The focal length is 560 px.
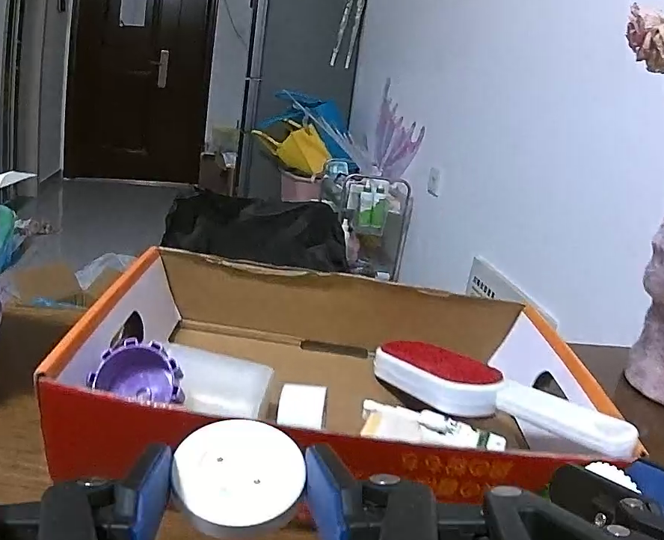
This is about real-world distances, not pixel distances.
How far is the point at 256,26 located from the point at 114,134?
2.101 m

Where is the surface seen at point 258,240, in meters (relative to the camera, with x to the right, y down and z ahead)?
(-0.189, -0.077, 1.442)

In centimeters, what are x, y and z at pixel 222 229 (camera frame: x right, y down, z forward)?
(-27.9, -10.6, 141.9)

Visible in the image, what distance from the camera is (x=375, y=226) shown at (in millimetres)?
1871

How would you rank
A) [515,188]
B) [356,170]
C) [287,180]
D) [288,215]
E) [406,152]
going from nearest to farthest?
[515,188]
[288,215]
[406,152]
[356,170]
[287,180]

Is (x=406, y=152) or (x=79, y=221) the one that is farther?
(x=79, y=221)

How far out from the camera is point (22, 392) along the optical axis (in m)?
0.330

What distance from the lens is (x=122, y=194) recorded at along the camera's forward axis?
152.23 inches

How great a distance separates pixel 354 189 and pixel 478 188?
1.622 feet

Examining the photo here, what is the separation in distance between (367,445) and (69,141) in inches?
180.47

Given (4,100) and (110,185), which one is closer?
(4,100)

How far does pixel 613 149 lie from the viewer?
975 millimetres

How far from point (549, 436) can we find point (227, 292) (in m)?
0.278

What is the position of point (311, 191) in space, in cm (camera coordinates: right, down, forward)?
(-8.3, -33.6, 237.6)

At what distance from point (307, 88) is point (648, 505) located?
2850mm

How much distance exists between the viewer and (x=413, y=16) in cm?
205.8

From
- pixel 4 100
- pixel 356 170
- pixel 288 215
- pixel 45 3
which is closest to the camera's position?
pixel 288 215

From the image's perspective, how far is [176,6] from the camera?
3.991 meters

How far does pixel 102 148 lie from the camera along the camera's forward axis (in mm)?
4228

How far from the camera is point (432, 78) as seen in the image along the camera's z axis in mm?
1856

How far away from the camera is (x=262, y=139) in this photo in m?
2.620

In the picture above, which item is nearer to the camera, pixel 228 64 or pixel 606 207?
pixel 606 207

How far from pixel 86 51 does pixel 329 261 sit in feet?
11.695
